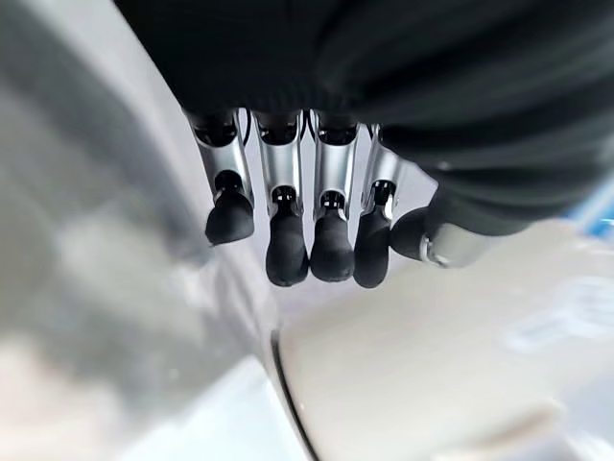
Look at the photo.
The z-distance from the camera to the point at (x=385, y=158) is 12.3 centimetres.
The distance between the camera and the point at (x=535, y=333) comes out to 15.2 centimetres.
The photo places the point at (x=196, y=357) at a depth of 12.2 centimetres.
